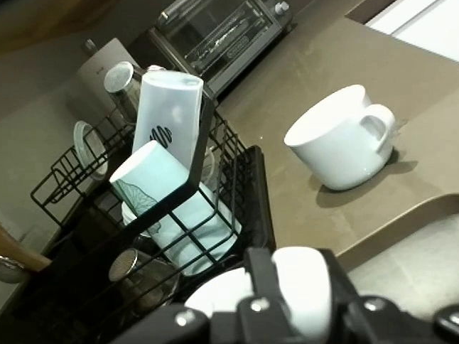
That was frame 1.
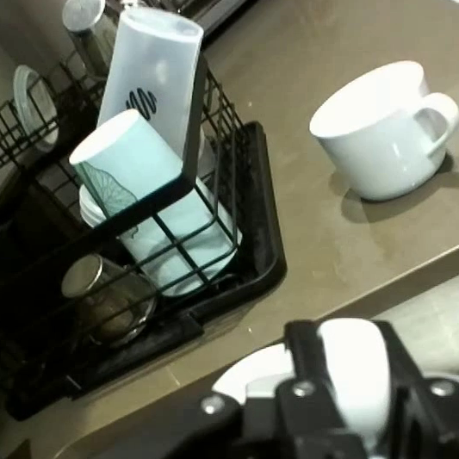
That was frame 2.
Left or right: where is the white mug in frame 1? Right
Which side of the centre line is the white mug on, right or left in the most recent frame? Right
